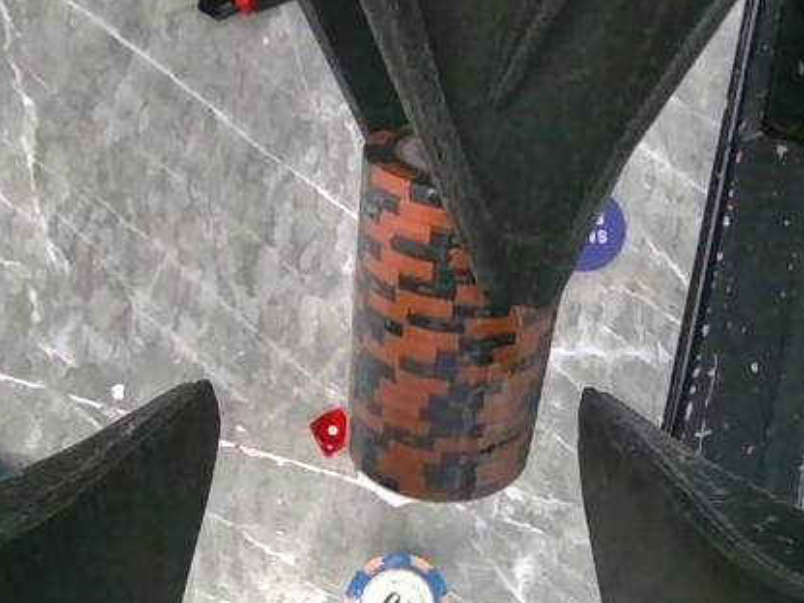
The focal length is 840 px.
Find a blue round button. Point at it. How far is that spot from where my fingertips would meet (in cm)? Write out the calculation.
Where the fingertips would meet: pixel (394, 406), depth ≈ 14.9 cm
Blue round button: pixel (609, 246), depth ≈ 42.7 cm
Forward = object depth − fingertip depth = 42.7 − 14.9 = 27.8 cm
Right of the fingertips ≈ 9.9 cm
Down from the fingertips ≈ -4.9 cm
Straight-line distance = √(forward² + right² + down²) = √(27.8² + 9.9² + (-4.9)²) = 29.9 cm
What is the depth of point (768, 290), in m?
0.43
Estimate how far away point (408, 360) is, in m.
0.15
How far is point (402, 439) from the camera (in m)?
0.16
